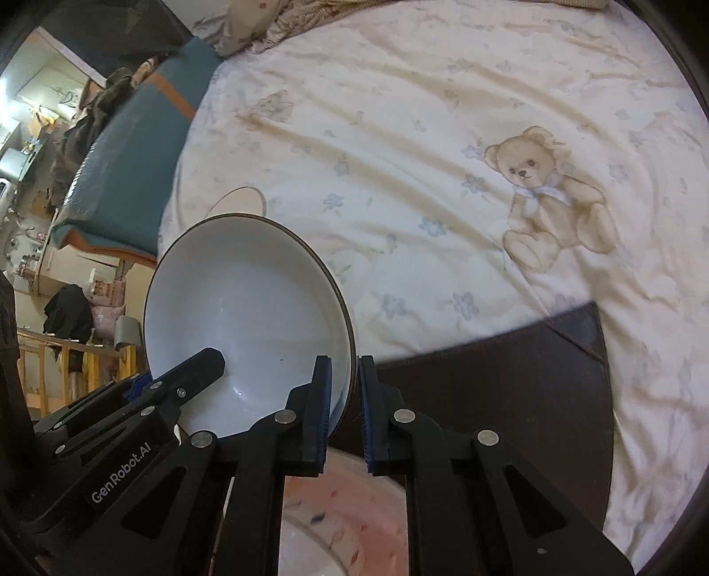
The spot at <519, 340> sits 16.6 cm from the camera.
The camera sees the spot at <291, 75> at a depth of 38.7 cm.
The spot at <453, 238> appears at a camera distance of 20.7 cm.
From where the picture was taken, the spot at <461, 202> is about 20.7 cm away.
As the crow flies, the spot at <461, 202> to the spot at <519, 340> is 12.2 cm.
